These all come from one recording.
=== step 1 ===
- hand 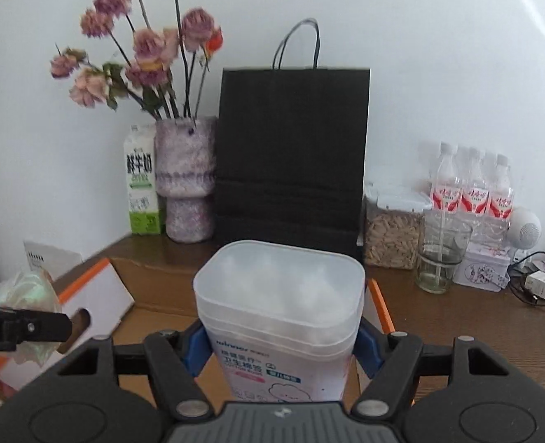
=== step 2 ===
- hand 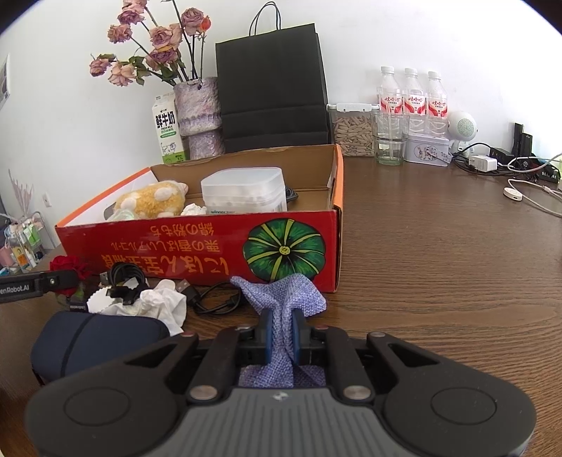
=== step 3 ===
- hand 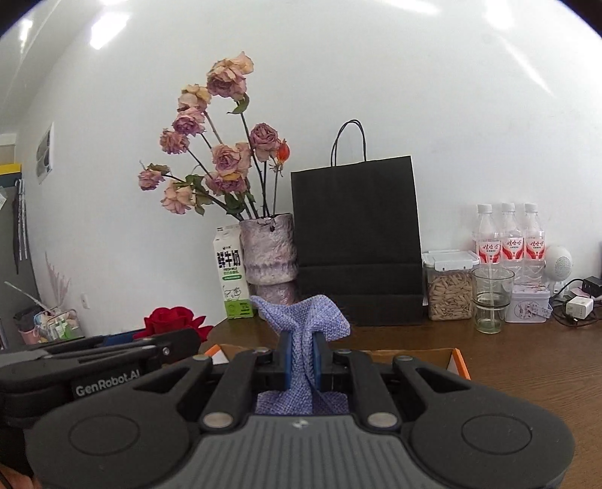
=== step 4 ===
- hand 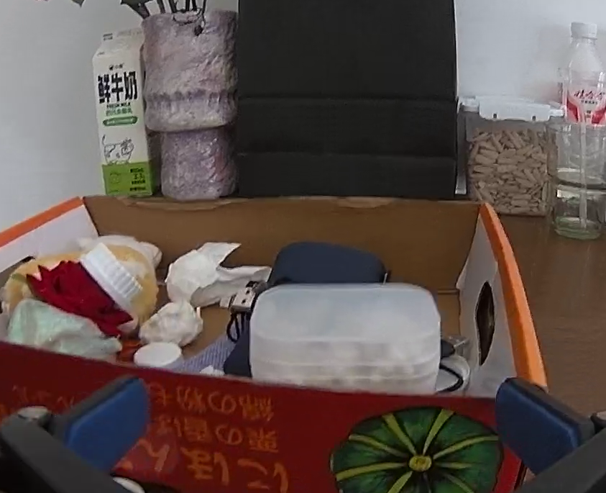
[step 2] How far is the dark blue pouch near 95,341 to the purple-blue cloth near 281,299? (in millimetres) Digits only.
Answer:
128
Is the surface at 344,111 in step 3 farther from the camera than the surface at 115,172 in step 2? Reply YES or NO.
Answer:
NO
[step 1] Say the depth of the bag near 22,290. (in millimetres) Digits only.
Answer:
140
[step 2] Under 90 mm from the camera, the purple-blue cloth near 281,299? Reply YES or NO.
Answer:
NO
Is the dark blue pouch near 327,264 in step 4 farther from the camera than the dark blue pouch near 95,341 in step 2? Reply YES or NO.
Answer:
YES
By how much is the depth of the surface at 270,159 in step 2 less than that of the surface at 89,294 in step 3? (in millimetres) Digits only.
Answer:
798
